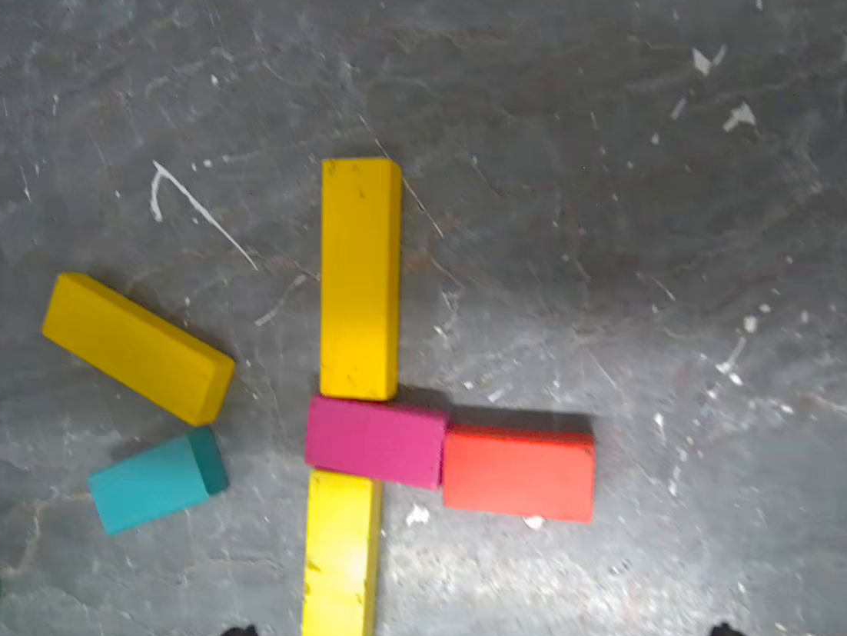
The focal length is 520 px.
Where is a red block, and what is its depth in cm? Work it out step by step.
Location: (513, 473)
Edges: (443, 469), (594, 479)
Size in the image = sqrt((594 - 443)^2 + (479 - 469)^2) = 151 px
Physical size: about 5.9 cm
Distance = focal length * physical size / size in the image = 520 * 5.9 / 151 = 20.3 cm
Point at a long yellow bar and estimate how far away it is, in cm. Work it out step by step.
Location: (171, 367)
Edges: (51, 299), (224, 398)
Size in the image = sqrt((224 - 51)^2 + (398 - 299)^2) = 199 px
Physical size: about 9.4 cm
Distance = focal length * physical size / size in the image = 520 * 9.4 / 199 = 24.6 cm
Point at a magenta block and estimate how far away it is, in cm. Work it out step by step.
Location: (375, 441)
Edges: (306, 430), (441, 451)
Size in the image = sqrt((441 - 306)^2 + (451 - 430)^2) = 137 px
Physical size: about 5.9 cm
Distance = focal length * physical size / size in the image = 520 * 5.9 / 137 = 22.4 cm
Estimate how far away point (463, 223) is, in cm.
21.6
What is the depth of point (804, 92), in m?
0.190
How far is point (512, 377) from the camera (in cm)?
21.6
